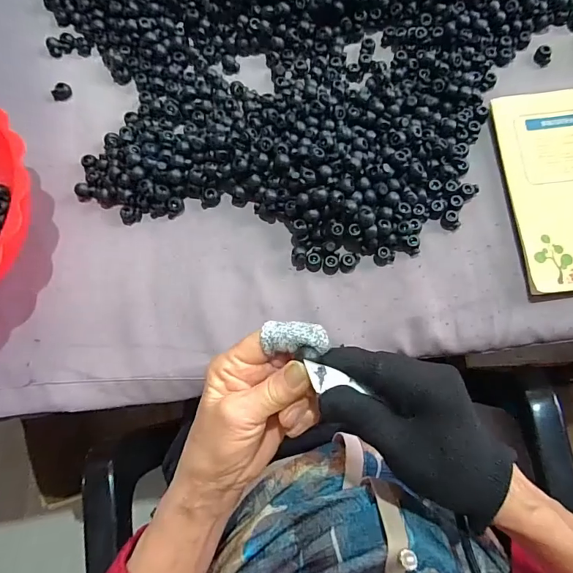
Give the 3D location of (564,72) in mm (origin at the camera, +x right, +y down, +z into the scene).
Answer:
(298, -230, 408)

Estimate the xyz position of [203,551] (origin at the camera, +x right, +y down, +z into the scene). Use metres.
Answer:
(-0.052, 0.173, 0.283)

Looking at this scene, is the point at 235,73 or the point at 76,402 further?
the point at 235,73

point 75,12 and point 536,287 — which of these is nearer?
point 536,287

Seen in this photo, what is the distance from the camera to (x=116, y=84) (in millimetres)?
488

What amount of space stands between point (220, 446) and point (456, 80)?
1.325ft

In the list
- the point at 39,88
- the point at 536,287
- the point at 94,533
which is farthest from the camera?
the point at 39,88

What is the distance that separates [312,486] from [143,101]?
419mm

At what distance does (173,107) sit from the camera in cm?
45.7

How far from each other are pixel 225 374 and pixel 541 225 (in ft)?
1.040

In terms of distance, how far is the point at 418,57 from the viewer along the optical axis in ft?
1.413

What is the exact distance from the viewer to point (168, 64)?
47.5 cm

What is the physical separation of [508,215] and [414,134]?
0.399ft

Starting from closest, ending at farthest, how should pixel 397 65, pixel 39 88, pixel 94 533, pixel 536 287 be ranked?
pixel 536 287 → pixel 94 533 → pixel 397 65 → pixel 39 88

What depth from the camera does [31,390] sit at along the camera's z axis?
0.411 meters

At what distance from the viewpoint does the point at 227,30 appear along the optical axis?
1.528 ft

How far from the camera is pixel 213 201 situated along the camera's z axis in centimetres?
42.9

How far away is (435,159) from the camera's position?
0.392m

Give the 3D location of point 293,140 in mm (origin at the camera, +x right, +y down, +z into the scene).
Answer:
(10, -143, 409)

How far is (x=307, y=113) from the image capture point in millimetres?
417

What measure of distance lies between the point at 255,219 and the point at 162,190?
0.094 m

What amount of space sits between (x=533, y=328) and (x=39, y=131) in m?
0.545

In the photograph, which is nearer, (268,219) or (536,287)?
(536,287)
